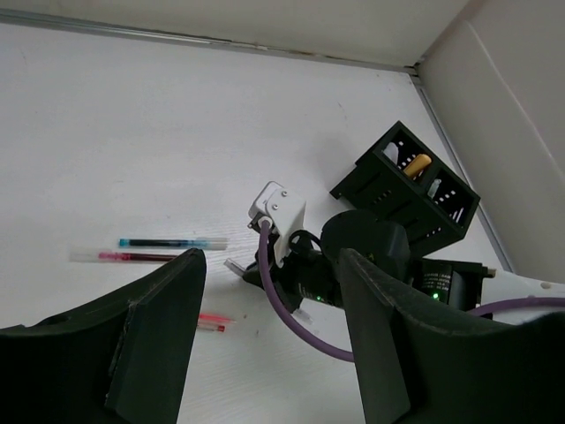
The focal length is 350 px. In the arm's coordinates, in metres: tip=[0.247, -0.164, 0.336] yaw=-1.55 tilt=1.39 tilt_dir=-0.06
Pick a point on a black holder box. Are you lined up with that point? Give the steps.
Black holder box: at (436, 221)
Spot straight below the gripper: (178, 348)
Error right in the picture ≈ 0.334 m
Error up in the picture ≈ 0.177 m
Picture right, in the arm's axes = (cos(yaw), sin(yaw)) = (cos(-1.55), sin(-1.55)) = (0.021, -1.000)
Picture up, in the arm's axes = (-sin(yaw), cos(yaw)) = (1.000, 0.021)
Move = error right × picture right + error up × picture up = 0.334 × (0.021, -1.000) + 0.177 × (1.000, 0.021) = (0.184, -0.330) m
Target = tip + move = (0.247, -0.164) + (0.184, -0.330) = (0.431, -0.494) m
Length of the move = √(0.184² + (-0.330)²) = 0.378 m
Lined up (within 0.02 m)? 0.378 ≥ 0.02, so no
